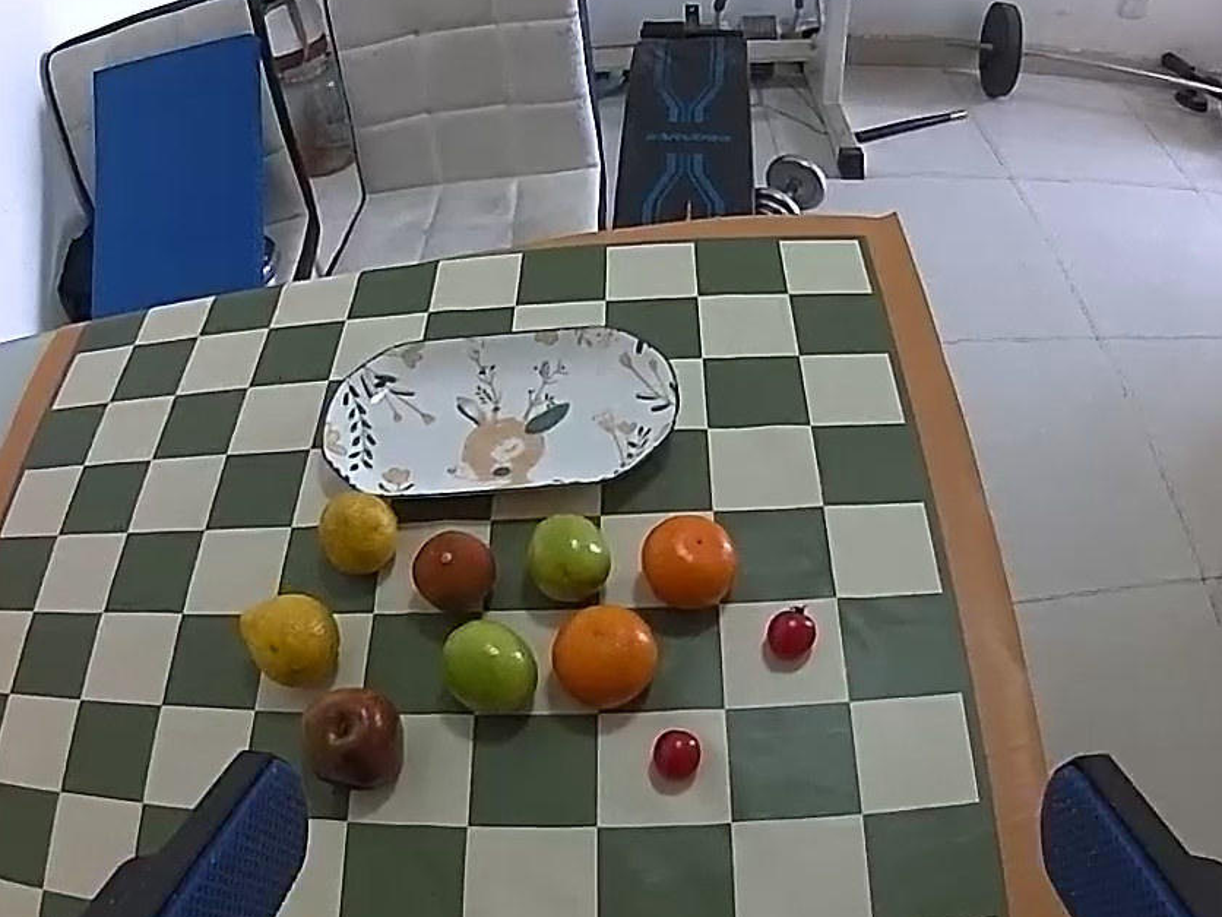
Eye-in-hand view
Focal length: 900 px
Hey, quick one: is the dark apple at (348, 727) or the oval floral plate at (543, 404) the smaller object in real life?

The dark apple

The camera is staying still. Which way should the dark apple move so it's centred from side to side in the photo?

Right

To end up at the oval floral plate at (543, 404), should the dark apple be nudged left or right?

Right

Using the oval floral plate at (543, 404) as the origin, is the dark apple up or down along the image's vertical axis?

Down

